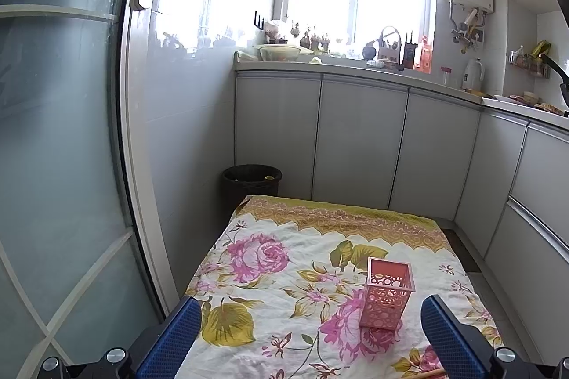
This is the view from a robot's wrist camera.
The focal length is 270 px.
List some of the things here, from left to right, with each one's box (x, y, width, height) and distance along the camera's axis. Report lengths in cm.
1. black trash can: [221, 164, 61, 56], 101.5 cm
2. pink pen holder: [360, 257, 55, 74], 43.4 cm
3. orange bottle: [418, 36, 14, 38], 146.3 cm
4. electric kettle: [461, 58, 23, 33], 132.4 cm

